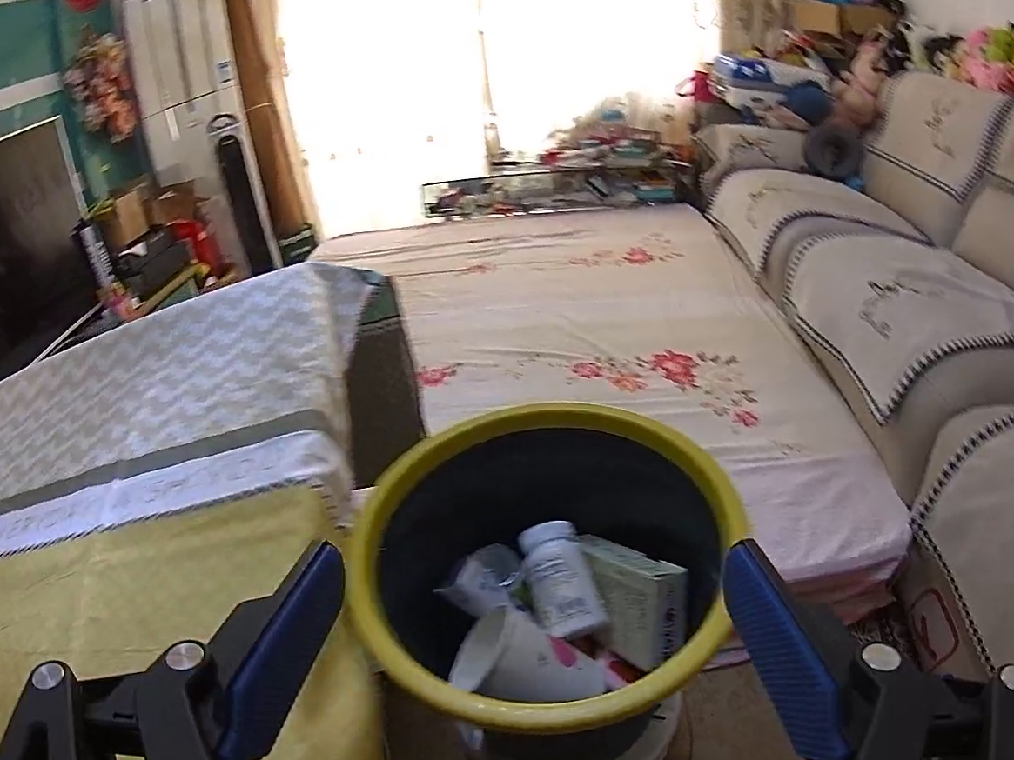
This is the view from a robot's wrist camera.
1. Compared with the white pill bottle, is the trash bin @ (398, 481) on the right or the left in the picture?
left
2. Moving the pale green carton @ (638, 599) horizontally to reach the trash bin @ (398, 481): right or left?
left
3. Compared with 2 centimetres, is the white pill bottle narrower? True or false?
false
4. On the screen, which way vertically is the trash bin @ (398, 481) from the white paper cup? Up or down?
up
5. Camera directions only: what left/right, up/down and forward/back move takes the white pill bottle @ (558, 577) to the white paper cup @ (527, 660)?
left: 2.1 centimetres, then down: 3.3 centimetres, then back: 6.5 centimetres
